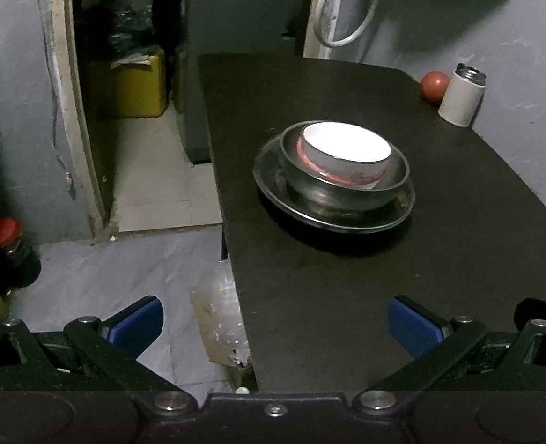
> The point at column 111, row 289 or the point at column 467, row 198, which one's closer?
The point at column 467, row 198 is nearer.
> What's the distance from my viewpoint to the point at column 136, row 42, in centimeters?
147.2 cm from the camera.
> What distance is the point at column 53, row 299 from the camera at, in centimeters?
It's 99.1 cm away.
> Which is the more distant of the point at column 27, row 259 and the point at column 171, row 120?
I'd go with the point at column 171, row 120.
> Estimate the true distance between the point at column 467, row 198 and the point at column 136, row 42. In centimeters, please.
Somewhere around 165.6 cm.
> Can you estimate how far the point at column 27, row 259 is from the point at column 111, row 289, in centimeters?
Just about 32.4 cm.
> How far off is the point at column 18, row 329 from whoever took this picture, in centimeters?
Roughly 7.3 cm from the viewpoint.
